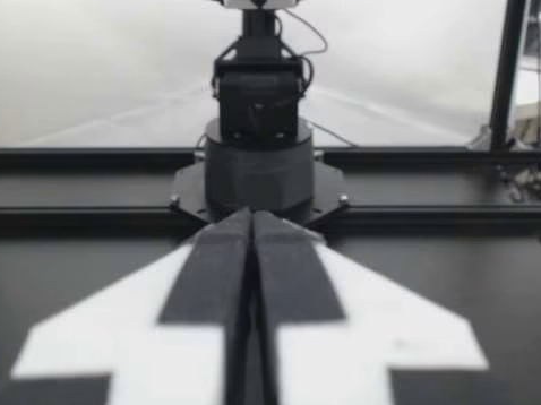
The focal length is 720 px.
Question: Of pixel (60, 256) and pixel (491, 191), which sits deeper in the scene?
Answer: pixel (491, 191)

Question: From where this photo was taken, how far away is pixel (335, 197)? A rough figure will do. Say it as you would aloud.
Answer: seventy-nine centimetres

Question: Compute the depth of pixel (369, 256) in camera coordinates. A rough figure will do. Say it as you would aloud.
Answer: seventy-three centimetres

Question: So which is further, pixel (43, 249) or pixel (494, 17)?
Answer: pixel (494, 17)

Question: Find the depth of pixel (478, 22). A rough figure will do. Say it as you would aloud.
Answer: ninety centimetres

Question: How far from pixel (335, 197) is pixel (43, 249)? A rough figure will do. Say it as you would aloud.
Answer: thirty-one centimetres

